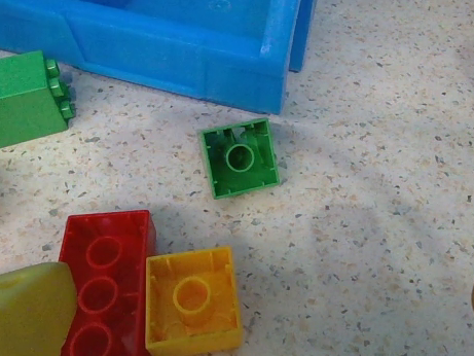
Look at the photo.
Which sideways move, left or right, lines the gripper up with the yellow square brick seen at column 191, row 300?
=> Left
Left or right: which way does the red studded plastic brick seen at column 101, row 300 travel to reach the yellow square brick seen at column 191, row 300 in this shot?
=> Right
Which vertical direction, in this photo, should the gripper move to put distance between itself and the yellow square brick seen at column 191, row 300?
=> Up
